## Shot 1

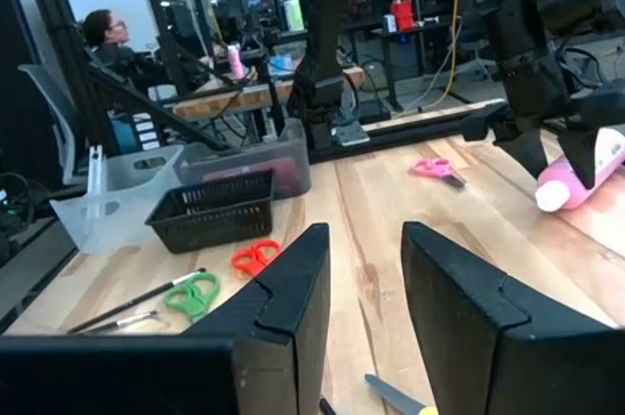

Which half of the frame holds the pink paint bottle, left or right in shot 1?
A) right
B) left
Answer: A
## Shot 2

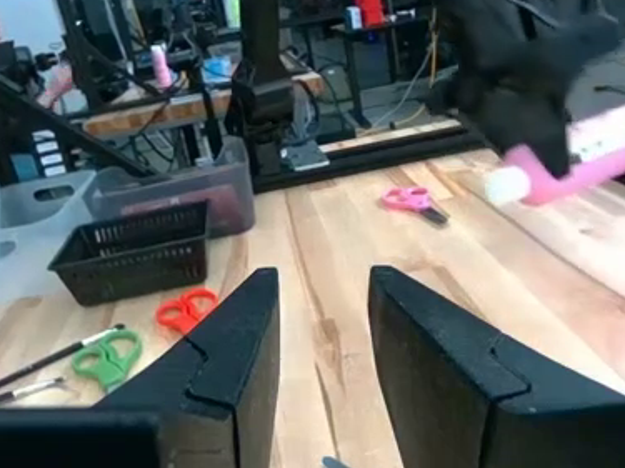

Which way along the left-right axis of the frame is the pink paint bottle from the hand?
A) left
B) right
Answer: B
